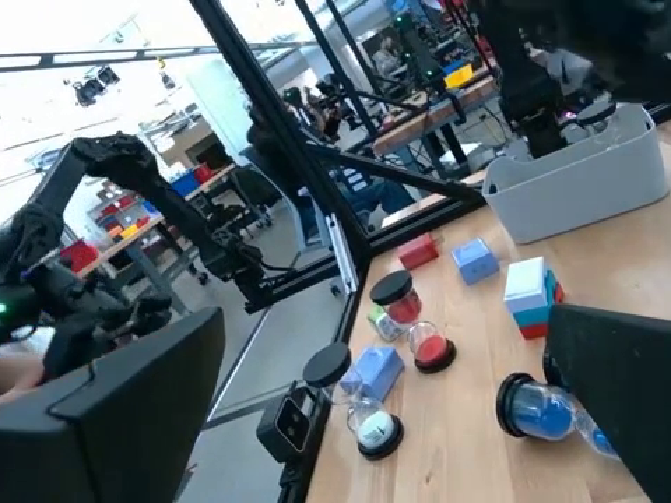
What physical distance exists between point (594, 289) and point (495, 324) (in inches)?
3.92

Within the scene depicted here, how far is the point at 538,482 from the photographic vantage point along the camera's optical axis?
29.7cm

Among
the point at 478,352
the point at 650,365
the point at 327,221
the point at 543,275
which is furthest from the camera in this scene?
the point at 327,221

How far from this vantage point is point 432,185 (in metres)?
0.746

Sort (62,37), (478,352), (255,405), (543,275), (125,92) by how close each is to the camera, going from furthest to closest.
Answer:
(125,92), (62,37), (255,405), (478,352), (543,275)

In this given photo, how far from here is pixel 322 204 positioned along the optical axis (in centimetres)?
79.4

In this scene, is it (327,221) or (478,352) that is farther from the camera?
(327,221)

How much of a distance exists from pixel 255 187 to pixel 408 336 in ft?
15.850

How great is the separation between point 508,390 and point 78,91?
5158 mm

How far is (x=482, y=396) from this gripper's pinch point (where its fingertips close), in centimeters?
32.4

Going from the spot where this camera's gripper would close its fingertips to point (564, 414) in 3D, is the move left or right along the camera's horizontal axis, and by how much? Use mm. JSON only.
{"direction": "right", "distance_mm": 141}

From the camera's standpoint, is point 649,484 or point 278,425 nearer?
point 649,484

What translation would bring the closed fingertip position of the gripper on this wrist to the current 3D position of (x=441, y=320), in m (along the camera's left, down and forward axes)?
(-0.110, 0.063, 0.422)

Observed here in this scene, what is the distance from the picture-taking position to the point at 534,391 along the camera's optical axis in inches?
12.34

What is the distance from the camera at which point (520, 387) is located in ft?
1.052

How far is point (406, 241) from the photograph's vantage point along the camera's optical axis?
81.1 centimetres

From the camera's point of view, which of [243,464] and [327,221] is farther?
[243,464]

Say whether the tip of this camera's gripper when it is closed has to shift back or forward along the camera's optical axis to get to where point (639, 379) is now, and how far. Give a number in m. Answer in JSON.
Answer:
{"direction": "back", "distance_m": 0.032}

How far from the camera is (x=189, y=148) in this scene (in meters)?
4.872

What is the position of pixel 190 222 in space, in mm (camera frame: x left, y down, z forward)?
(258, -51, 819)

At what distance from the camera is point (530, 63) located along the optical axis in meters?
0.624

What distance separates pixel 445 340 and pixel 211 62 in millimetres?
4847

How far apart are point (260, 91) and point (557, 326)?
711 millimetres

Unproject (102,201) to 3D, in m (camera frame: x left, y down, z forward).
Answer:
(2.070, -0.443, 4.086)

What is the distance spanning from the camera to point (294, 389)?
1.582ft

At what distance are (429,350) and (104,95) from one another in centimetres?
502.8

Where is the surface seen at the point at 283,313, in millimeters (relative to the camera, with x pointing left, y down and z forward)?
(366, 435, 3207)
